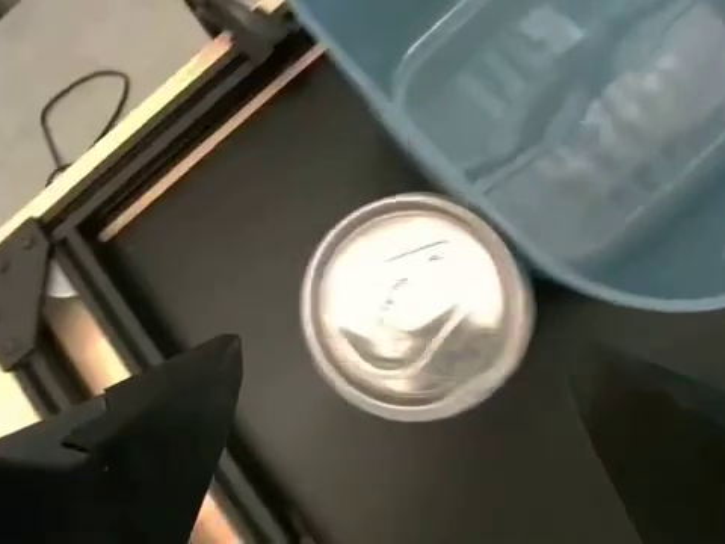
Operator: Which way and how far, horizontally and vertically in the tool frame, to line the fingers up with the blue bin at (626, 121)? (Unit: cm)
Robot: Go 11.8 cm right and 4.6 cm up.
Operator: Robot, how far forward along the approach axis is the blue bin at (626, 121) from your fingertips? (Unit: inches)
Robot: About 6.1 in along the axis.
